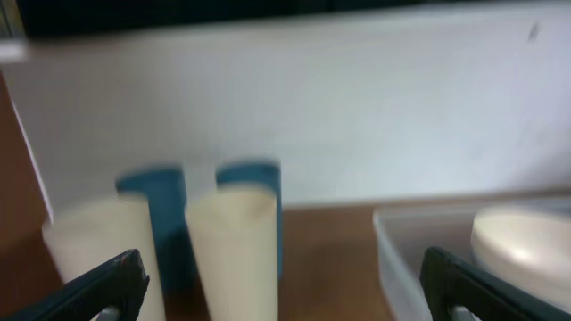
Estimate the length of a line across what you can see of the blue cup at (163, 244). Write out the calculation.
Real size ≈ 17.8 cm
Endpoints: (147, 170), (174, 291)
Size in the image = √((174 − 147)² + (291 − 170)²) = 124 px
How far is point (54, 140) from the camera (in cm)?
62.6
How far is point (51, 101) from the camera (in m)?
0.600
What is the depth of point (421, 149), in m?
0.619
